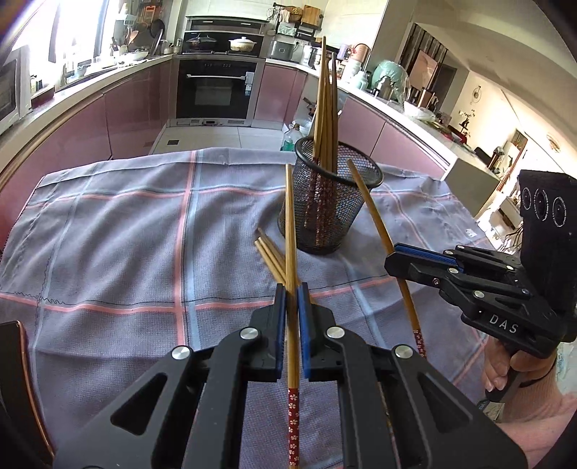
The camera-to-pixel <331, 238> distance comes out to 9.0in.
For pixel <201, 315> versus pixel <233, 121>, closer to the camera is pixel <201, 315>.
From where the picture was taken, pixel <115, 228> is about 7.2in away.
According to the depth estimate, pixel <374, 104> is 36.2in from the camera.
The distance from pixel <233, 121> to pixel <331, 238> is 90.4in.
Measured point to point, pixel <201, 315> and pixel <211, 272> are 1.6in apart.
